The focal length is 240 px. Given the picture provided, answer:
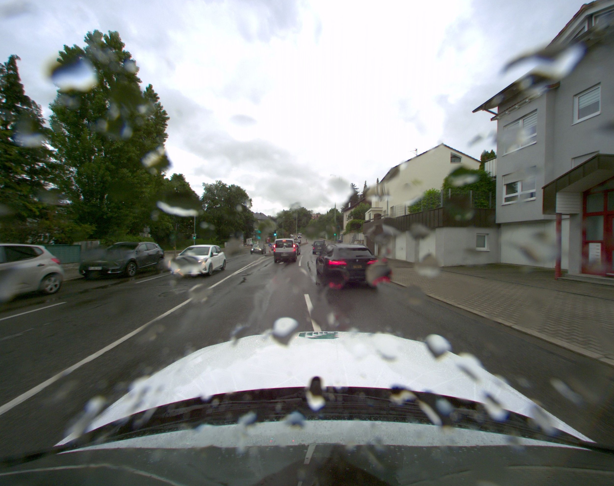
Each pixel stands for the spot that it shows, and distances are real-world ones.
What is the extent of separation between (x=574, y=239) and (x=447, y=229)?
17.4 feet

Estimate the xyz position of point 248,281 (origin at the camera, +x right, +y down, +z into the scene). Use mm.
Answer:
(-2353, 1533, 9841)

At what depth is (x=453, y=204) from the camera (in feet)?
48.2

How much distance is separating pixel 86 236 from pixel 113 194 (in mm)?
3099

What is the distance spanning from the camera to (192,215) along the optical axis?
60.2 m

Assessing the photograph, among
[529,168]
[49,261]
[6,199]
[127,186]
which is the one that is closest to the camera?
[49,261]

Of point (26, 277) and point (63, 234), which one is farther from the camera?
point (63, 234)

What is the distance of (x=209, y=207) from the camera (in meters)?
58.9

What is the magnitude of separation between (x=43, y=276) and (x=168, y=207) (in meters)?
18.6

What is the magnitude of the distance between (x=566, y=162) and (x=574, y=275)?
19.8 ft

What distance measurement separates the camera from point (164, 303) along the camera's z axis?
6.37 m

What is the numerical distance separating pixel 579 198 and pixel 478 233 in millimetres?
5653

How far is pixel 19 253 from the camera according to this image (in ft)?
23.0

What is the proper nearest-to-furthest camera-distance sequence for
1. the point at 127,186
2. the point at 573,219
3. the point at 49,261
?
the point at 49,261 < the point at 573,219 < the point at 127,186

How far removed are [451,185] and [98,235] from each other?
22.7 m

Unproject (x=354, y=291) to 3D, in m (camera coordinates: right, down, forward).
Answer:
(1.46, 1.47, 7.31)

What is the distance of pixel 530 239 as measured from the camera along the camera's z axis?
12.3 meters

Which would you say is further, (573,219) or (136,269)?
(136,269)

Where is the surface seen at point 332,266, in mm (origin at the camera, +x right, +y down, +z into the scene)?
(814, 736, 7470)

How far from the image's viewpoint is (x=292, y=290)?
7.74m

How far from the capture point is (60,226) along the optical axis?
12.5 meters

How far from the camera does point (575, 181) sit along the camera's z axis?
304 inches

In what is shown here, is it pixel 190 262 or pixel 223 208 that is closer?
pixel 190 262
